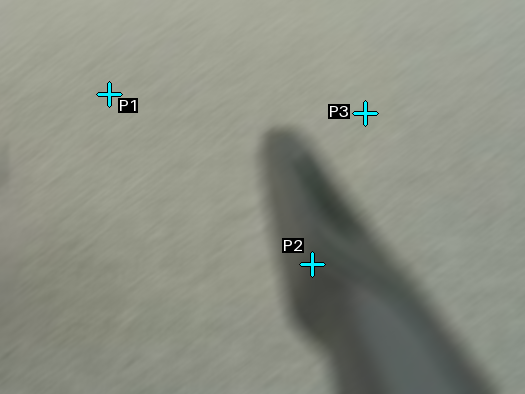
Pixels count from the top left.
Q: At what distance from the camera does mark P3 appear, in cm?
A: 28.7
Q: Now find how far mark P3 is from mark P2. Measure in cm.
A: 20.6
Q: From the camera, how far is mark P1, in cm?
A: 28.7
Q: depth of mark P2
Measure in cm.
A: 8.9
